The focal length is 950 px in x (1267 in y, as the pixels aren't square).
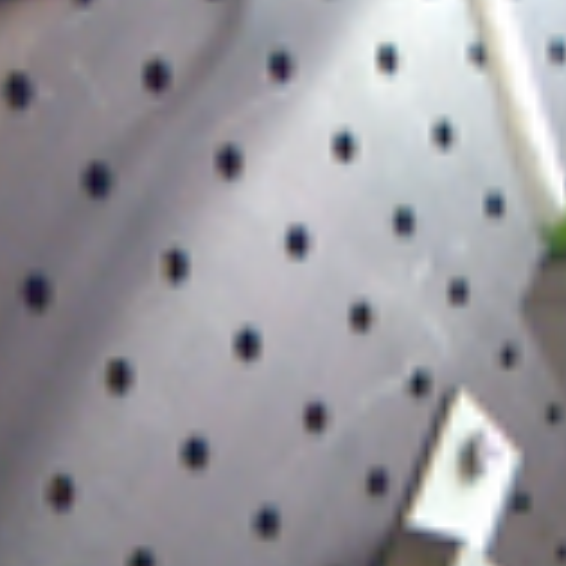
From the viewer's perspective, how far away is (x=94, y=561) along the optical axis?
0.712 feet

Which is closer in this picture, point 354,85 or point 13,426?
point 13,426

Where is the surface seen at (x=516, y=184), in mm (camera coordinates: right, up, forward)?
(72, 23, 286)

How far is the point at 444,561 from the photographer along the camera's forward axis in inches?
9.42

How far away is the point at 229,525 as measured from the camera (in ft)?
0.771

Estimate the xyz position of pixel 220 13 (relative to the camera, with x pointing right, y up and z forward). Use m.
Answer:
(-0.016, 0.051, 0.237)

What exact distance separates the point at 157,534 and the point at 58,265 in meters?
0.054

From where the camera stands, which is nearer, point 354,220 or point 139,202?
point 139,202

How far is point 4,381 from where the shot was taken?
0.208 m

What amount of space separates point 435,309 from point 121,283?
0.094m

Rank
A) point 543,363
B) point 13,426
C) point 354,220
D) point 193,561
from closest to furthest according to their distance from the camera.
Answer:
point 13,426 → point 193,561 → point 354,220 → point 543,363

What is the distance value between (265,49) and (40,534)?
0.352ft

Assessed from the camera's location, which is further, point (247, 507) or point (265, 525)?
point (265, 525)

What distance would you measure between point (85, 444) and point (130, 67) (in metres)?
0.068

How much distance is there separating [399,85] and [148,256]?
84mm

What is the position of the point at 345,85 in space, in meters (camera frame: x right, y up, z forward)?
(0.017, 0.040, 0.255)

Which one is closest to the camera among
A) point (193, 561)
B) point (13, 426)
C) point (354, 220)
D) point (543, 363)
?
point (13, 426)

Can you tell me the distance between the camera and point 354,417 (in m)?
0.254

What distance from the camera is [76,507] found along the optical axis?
0.706 feet

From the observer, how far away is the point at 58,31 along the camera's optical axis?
21.5 centimetres

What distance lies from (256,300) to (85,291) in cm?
4.5

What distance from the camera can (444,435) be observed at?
26.5 centimetres

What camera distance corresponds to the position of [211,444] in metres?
0.233
